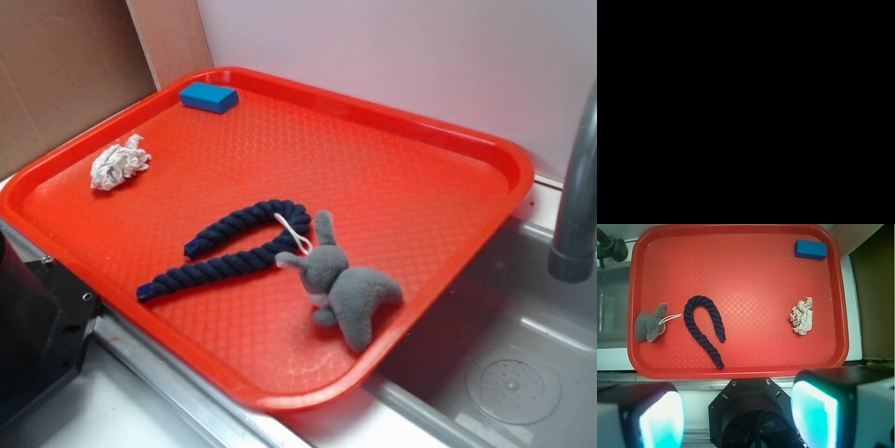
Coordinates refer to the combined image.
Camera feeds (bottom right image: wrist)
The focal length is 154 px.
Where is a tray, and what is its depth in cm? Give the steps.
Location: (736, 368)
Endpoints: (629, 301), (845, 301)
Size in pixels = 845 - 629 = 216 px
Physical size ≈ 40.5 cm
Distance from the camera = focal length * physical size / size in pixels = 154 * 40.5 / 216 = 28.9 cm
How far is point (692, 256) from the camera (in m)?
0.292
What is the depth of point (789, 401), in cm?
26.2
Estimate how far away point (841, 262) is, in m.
0.298
